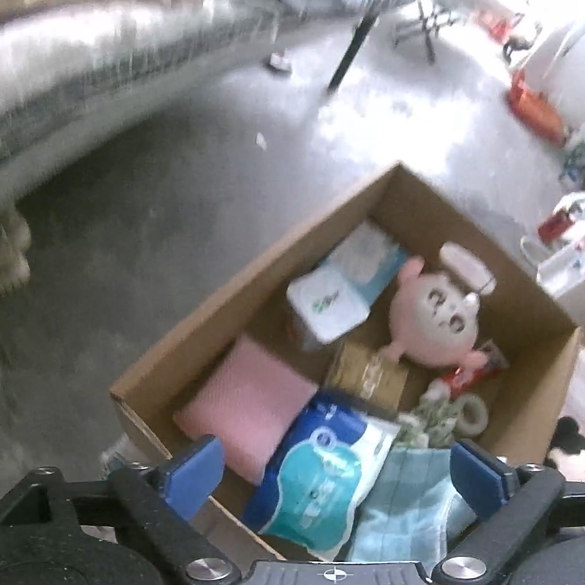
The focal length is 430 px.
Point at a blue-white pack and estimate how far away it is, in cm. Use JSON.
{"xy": [327, 463], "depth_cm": 32.1}
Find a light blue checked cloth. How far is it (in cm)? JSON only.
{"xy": [414, 510], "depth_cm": 35.0}
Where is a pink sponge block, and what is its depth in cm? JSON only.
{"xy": [247, 404], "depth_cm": 33.8}
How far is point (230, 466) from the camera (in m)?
0.319
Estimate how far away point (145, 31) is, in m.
0.382
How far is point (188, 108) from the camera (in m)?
1.007
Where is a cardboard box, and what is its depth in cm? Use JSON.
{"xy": [531, 331], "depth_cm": 46.0}
